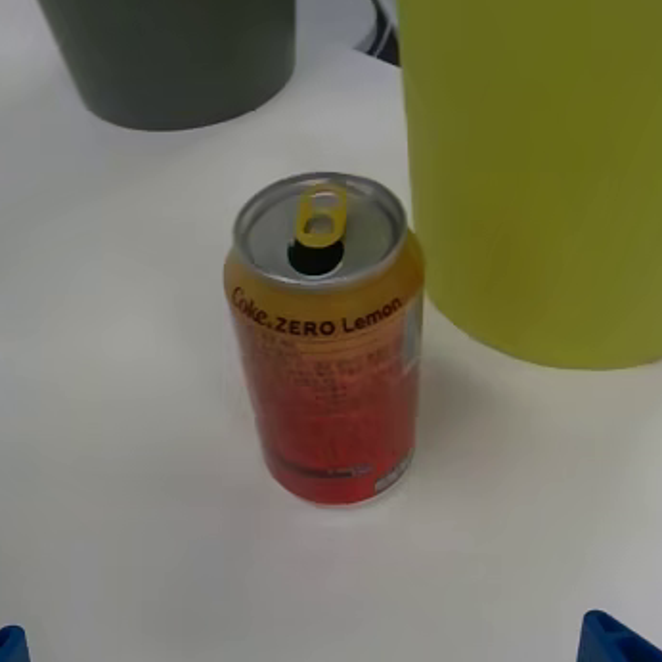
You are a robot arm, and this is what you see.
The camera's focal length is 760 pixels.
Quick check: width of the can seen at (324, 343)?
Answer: Approx. 0.060 m
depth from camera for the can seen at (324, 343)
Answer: Approx. 0.227 m
